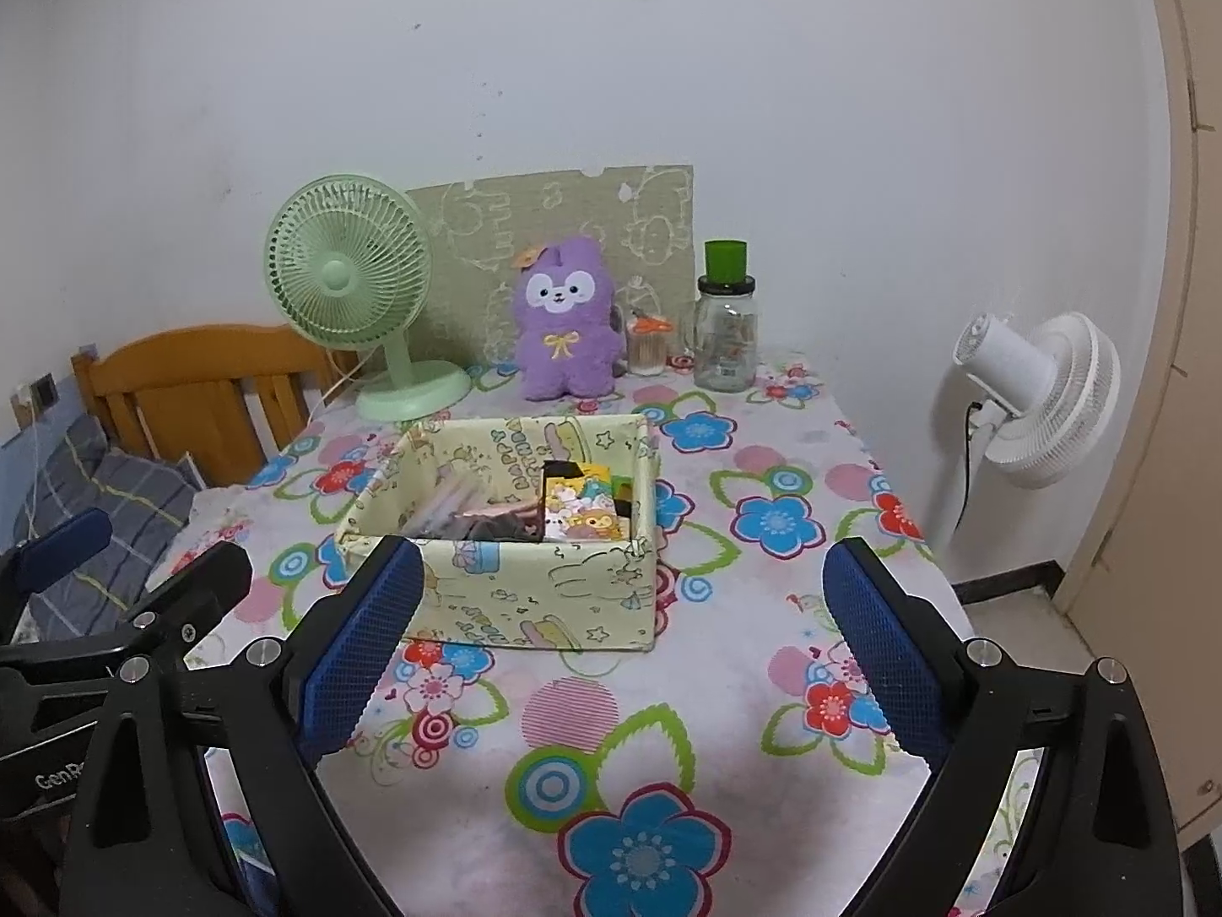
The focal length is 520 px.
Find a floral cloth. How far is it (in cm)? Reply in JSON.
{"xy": [732, 770], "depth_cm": 22.7}
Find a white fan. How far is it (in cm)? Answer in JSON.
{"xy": [1050, 385], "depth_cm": 56.5}
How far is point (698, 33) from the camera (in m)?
0.584
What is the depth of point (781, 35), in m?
0.577
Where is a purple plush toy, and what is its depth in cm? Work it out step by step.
Position in the image: (567, 347)
Opposite edges: (514, 320), (610, 315)
Size in pixels = sqrt((610 - 514)^2 + (320 - 315)^2) = 96 px
Physical size: about 12.6 cm
Distance = focal length * physical size / size in pixels = 520 * 12.6 / 96 = 68.2 cm
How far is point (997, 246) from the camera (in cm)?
68.4
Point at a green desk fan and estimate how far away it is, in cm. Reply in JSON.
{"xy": [347, 244], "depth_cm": 50.1}
